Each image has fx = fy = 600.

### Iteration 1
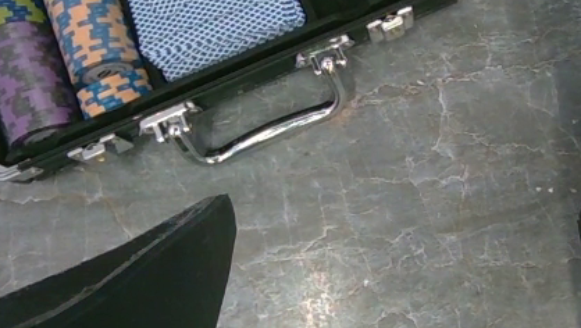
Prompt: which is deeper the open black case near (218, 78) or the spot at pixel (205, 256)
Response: open black case near (218, 78)

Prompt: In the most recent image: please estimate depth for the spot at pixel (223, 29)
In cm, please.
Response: 36.5


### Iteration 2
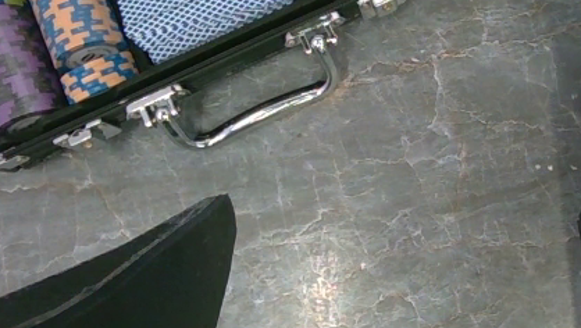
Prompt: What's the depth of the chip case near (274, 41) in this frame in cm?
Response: 33.6

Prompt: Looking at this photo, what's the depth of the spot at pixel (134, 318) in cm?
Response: 10.4

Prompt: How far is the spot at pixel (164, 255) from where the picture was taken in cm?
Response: 11.4

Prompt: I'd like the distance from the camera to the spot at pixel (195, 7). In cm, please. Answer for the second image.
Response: 35.6

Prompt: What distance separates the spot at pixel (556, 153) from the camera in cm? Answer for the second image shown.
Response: 32.8

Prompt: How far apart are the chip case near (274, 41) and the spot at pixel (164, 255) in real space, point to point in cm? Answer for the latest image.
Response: 23.8

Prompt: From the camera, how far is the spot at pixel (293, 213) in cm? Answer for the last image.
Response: 35.7

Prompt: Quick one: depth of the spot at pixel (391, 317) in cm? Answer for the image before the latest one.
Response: 34.5

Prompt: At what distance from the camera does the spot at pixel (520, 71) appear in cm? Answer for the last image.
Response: 33.8

